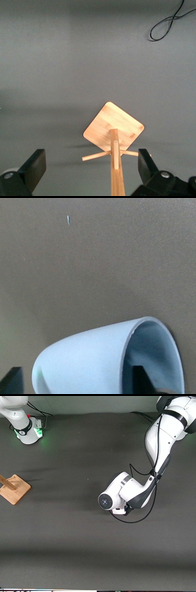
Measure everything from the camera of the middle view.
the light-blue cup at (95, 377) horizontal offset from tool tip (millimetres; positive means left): -13
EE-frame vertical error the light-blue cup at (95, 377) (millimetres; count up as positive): 23
